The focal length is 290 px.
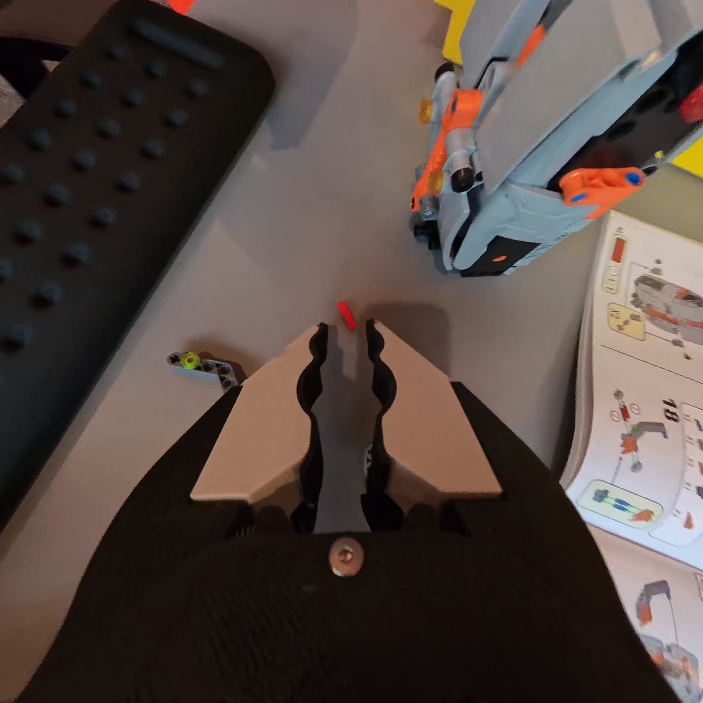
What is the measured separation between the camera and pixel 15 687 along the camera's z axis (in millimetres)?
121

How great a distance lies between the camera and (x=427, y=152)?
18.4cm

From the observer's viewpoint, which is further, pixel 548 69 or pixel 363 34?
pixel 363 34

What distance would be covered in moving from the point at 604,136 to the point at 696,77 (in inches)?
0.74

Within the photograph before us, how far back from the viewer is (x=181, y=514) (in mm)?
60

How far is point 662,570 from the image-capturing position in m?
0.141

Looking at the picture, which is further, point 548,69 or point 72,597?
point 72,597

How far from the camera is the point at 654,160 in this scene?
9.2 centimetres

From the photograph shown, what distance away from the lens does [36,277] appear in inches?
5.17

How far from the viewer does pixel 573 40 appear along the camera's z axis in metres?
0.068

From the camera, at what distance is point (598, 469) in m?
0.135

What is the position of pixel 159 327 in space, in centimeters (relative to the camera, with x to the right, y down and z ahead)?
(-10.0, -1.3, 15.3)

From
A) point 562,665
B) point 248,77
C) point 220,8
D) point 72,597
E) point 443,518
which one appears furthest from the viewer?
point 220,8

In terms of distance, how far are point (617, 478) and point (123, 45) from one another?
330 millimetres

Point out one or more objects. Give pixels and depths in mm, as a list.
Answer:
- small red pin (347, 315): 156 mm
- small grey angled beam (207, 369): 146 mm
- grey-and-orange brick model (532, 159): 89 mm
- black studded mat (95, 152): 145 mm
- open instruction booklet (643, 380): 151 mm
- grey table (289, 243): 167 mm

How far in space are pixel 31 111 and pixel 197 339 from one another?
13.9cm

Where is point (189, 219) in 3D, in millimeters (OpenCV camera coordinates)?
(-87, -70, 158)

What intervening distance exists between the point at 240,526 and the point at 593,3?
0.440 ft
